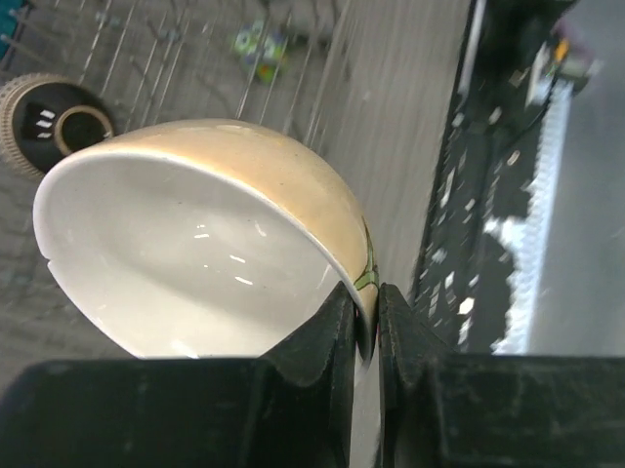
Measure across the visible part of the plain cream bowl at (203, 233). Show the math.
Physical span ≈ 11.0 cm
Edge pixels: (36, 236), (371, 242)
Apparent span = √((371 - 36)² + (242 - 236)²) = 335 px
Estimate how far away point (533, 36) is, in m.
0.409
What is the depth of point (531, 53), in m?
0.447
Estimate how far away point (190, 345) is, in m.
0.183
